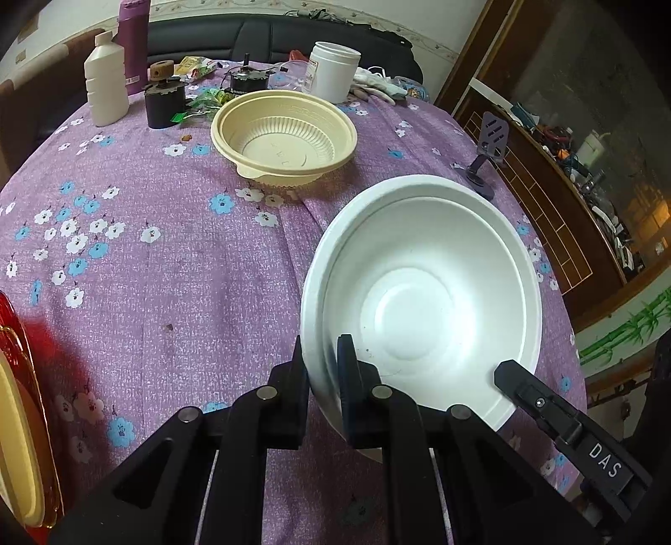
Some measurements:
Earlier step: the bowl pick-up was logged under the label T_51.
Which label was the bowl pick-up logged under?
T_51
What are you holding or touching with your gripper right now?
The gripper is at the rim of the large white bowl and appears to be holding it.
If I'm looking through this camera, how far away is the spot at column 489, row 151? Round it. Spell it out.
Thirty-one centimetres.
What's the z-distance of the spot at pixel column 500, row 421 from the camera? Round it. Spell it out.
Ten centimetres.
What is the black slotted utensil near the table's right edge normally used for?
It is normally used for mashing or turning food while cooking.
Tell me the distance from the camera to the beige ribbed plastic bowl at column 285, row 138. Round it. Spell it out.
Twenty-seven centimetres.
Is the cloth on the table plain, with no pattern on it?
No, it has flowers.
